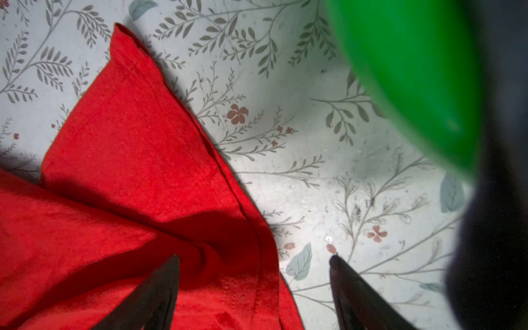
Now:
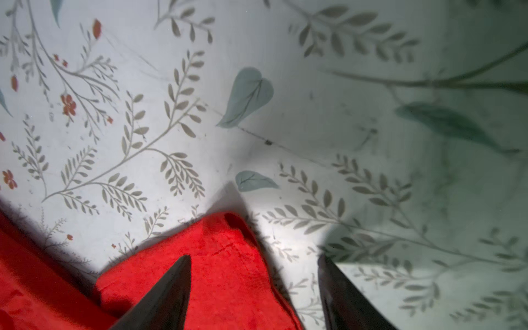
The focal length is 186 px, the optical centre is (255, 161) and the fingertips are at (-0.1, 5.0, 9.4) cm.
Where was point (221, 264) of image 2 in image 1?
[133, 93]
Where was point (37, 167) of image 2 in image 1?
out of view
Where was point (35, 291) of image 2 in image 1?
out of view
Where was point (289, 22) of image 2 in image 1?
out of view
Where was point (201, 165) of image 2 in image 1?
[104, 8]
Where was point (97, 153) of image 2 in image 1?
[28, 35]
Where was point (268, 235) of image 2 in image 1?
[160, 52]
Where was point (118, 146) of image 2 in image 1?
[43, 20]
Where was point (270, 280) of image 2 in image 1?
[172, 95]
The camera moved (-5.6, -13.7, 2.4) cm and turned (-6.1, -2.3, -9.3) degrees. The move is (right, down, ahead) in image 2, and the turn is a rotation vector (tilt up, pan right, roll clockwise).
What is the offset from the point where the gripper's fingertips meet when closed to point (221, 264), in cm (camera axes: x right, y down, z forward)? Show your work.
Same point in image 1: (133, 93)
Lens distortion: small
Corrected for the turn = (133, 93) rotated by (6.1, 2.3, 9.3) degrees = (152, 52)
Shift in y = 52 - 264 = -212 px
Pixels from centre = 52 - 161 = -109 px
Depth = (focal length * move down - pixels from centre * move ahead) / shift = (186 * (-13.7) - (-109) * 2.4) / (-212) = (-2548.2 - (-261.6)) / (-212) = -2286.6 / (-212) = 10.8 cm
Right of the camera ≈ -2.0 cm
Down from the camera ≈ 5.7 cm
Offset = (right, down, depth) - fingertips = (-2.0, 5.7, 10.8) - (-0.1, 5.0, 9.4) = (-1.9, 0.7, 1.4) cm
If I closed now, would that point be between the fingertips? maybe
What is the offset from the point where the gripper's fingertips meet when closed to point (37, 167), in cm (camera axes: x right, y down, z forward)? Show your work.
Same point in image 1: out of view, so can't triangulate
Estimated depth ≈ 14.2 cm
Right of the camera = (x - centre x) * depth / focal length = (37 - 255) * 14.2 / 186 = -16.6 cm
Down from the camera = (y - centre y) * depth / focal length = (167 - 161) * 14.2 / 186 = 0.5 cm
Offset = (right, down, depth) - fingertips = (-16.6, 0.5, 14.2) - (-0.1, 5.0, 9.4) = (-16.5, -4.5, 4.8) cm
If I closed now, would that point be between the fingertips? no
